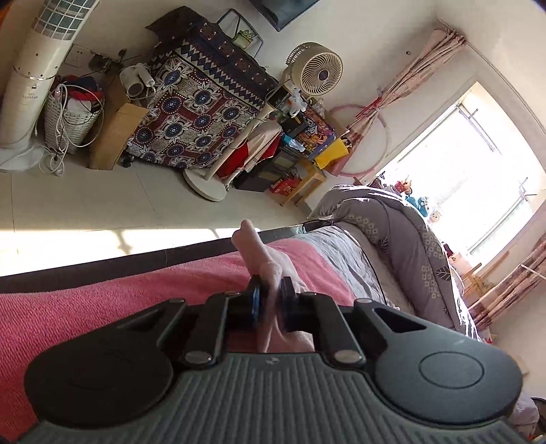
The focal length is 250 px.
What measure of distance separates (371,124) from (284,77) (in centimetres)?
138.9

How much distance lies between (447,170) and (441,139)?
381mm

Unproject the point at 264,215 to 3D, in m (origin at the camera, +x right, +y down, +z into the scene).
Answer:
(-0.071, -0.035, 1.767)

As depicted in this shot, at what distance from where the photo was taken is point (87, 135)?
74.4 centimetres

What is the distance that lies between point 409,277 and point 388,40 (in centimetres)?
206.4

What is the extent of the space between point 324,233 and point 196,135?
861 millimetres

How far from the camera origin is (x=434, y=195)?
2.62m

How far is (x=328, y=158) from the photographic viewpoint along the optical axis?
2.15m

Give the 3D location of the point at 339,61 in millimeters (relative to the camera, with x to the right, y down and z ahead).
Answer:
(302, -742, 993)

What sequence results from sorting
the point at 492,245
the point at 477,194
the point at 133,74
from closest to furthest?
1. the point at 133,74
2. the point at 492,245
3. the point at 477,194

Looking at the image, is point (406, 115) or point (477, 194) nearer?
point (406, 115)

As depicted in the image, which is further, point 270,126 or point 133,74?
point 270,126

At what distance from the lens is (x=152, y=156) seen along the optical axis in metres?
1.06

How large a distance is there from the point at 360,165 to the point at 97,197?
214.4 cm

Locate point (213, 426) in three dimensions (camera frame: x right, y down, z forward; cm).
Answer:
(-1.2, 4.1, 3.8)

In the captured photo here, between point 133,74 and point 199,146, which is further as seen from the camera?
point 199,146

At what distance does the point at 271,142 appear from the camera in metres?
1.52

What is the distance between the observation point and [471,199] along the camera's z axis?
239.3 centimetres

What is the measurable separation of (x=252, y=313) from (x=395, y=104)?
253.9cm

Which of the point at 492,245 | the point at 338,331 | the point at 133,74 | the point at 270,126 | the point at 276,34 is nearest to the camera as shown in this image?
the point at 338,331

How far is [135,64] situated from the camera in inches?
30.13

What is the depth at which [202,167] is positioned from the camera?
1378 mm

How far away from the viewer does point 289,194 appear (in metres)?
2.15
